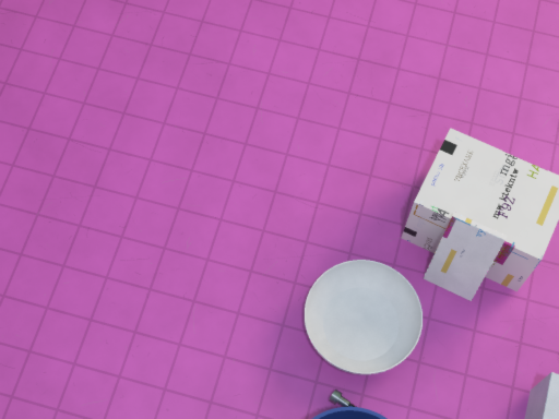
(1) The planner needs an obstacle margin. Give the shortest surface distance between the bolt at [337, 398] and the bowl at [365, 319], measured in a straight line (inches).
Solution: 0.7
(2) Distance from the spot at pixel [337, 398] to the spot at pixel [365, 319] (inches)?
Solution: 3.2
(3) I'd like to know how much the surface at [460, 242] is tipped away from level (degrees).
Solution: 75
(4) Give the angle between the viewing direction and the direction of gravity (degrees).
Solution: 24
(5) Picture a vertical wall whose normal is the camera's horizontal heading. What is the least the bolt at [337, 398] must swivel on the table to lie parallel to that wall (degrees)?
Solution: 34
